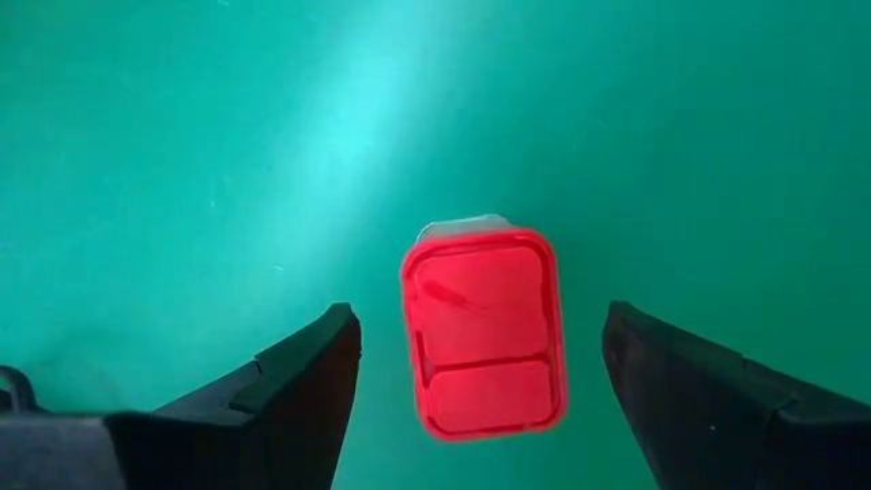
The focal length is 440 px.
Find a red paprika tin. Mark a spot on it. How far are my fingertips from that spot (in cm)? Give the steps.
Where the fingertips would meet: at (480, 327), depth ≈ 11.0 cm
Red paprika tin: at (485, 338), depth ≈ 14.2 cm
Ahead = object depth − fingertip depth = 14.2 − 11.0 = 3.2 cm
Right of the fingertips ≈ 0.5 cm
Down from the fingertips ≈ 0.9 cm
Straight-line distance = √(ahead² + right² + down²) = √(3.2² + 0.5² + 0.9²) = 3.4 cm
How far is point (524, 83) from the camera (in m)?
0.223
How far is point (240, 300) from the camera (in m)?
0.229
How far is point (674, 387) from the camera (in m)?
0.077
